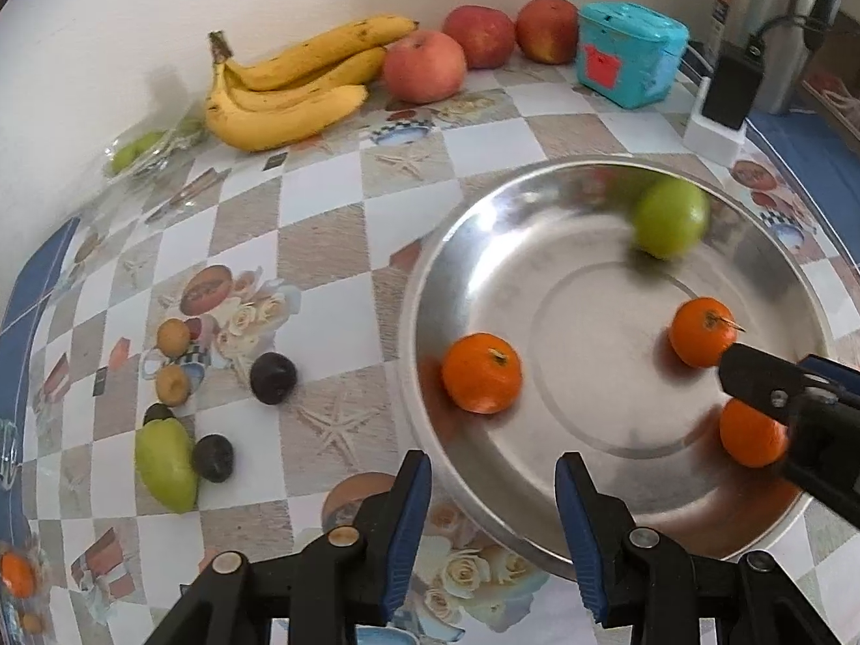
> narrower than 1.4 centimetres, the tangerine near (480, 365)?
no
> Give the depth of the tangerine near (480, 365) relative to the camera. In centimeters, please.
The camera is separated from the tangerine near (480, 365) by 17.0 centimetres.
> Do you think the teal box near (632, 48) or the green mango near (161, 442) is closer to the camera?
Comparing the teal box near (632, 48) with the green mango near (161, 442), the nearer to the camera is the green mango.
